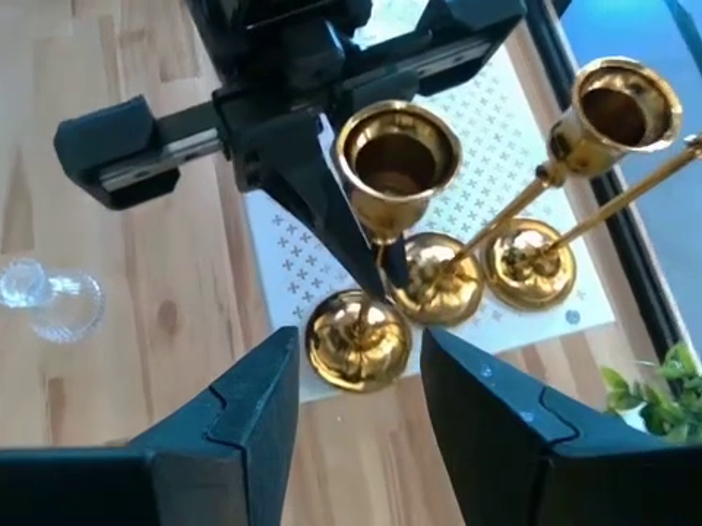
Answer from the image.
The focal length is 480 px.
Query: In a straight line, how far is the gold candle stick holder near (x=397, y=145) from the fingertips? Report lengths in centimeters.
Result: 5.4 centimeters
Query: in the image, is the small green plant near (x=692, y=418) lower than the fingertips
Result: yes
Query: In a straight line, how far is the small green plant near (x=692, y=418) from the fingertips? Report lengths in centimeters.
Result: 35.9 centimeters
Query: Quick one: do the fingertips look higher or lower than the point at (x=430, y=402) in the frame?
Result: higher
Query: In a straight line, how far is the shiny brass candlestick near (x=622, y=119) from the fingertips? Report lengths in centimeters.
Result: 10.6 centimeters
